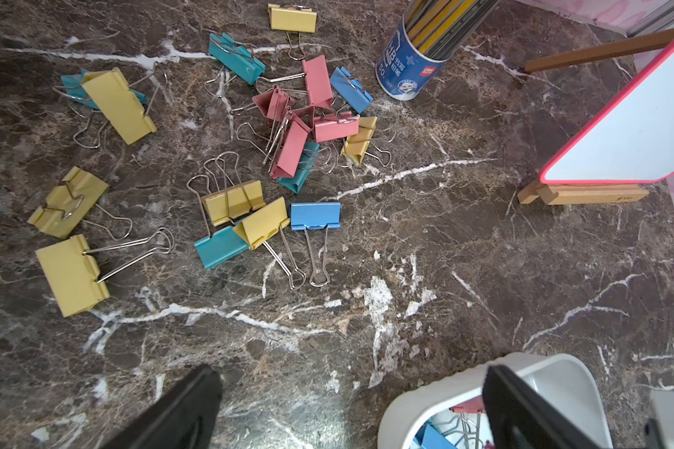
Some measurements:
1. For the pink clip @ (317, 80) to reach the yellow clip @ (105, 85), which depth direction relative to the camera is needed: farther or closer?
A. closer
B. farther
A
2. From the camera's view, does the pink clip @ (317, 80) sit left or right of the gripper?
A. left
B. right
A
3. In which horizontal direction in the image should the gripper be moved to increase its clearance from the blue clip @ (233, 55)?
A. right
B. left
A
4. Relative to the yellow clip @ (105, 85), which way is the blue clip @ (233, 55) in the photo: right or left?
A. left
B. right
B
